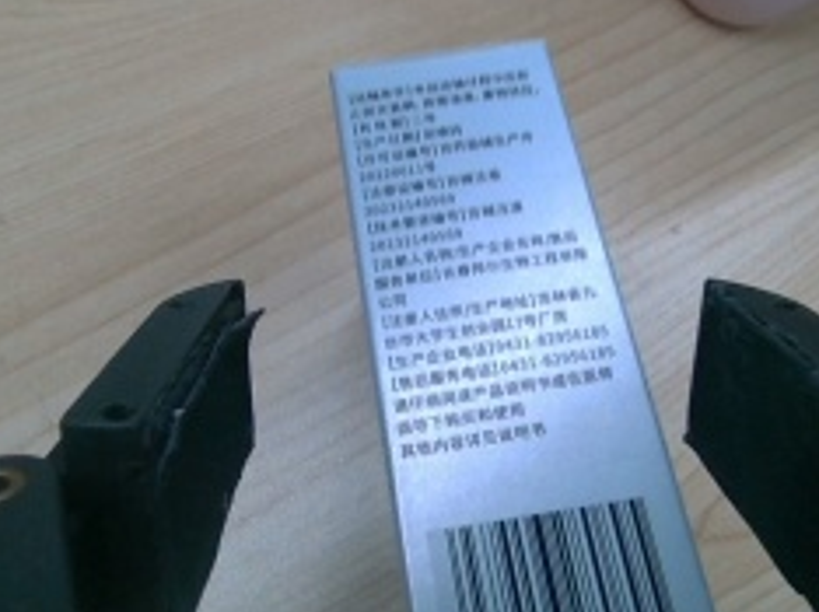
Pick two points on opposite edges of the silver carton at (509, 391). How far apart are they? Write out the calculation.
Real span ≈ 3.5 cm
Endpoints: (383, 411), (643, 372)
Span in pixels = √((643 - 383)² + (411 - 372)²) = 263 px
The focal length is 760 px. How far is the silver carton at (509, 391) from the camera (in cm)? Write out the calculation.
Depth = focal length · real span / span in pixels = 760 · 3.5 / 263 = 10.1 cm
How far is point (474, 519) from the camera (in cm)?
9.3
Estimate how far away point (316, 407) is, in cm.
18.7
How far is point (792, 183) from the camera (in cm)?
21.3
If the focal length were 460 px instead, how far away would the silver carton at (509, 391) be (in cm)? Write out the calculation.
Depth = focal length · real span / span in pixels = 460 · 3.5 / 263 = 6.1 cm
